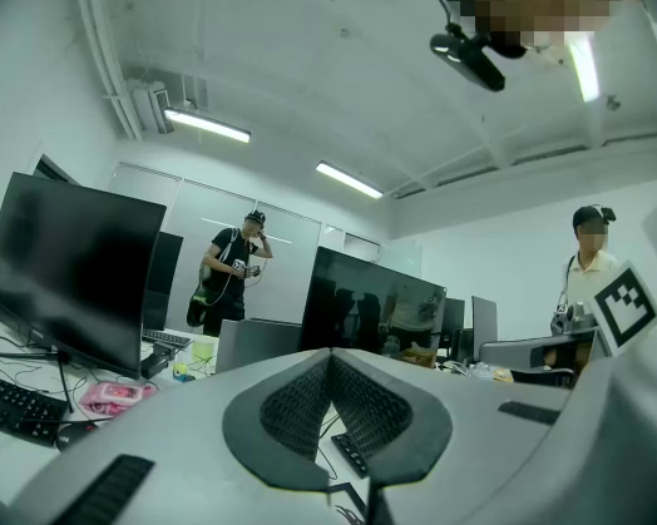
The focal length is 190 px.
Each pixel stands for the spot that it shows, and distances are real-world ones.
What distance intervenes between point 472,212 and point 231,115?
4421 millimetres

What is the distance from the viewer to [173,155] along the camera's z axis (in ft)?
7.448

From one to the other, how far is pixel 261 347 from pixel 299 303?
267.5 cm

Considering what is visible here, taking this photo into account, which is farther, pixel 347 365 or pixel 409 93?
pixel 409 93

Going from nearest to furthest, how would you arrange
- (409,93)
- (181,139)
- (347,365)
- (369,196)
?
(347,365)
(409,93)
(181,139)
(369,196)

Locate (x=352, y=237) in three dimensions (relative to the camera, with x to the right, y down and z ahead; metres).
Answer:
(0.498, -0.511, 3.805)

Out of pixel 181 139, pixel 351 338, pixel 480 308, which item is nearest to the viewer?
pixel 351 338

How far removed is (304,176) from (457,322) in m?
3.262

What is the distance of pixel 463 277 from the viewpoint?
2.600 m

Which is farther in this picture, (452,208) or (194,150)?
(452,208)

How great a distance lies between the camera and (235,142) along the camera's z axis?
2.741 m

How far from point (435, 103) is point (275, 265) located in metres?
3.299

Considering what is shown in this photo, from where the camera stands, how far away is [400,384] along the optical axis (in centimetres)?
6.7

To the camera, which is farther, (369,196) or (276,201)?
(369,196)

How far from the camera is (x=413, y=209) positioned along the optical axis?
153.08 inches

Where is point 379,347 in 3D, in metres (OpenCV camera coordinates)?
(0.147, 0.248, 0.513)

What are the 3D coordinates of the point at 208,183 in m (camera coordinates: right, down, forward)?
(-1.884, -1.245, 2.552)

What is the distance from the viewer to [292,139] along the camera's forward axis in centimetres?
306.0

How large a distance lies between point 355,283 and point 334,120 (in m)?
2.889

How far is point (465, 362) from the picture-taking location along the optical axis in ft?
3.269

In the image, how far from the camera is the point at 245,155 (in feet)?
9.277

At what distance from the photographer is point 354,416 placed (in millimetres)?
84

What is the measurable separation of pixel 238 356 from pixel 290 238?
9.156ft
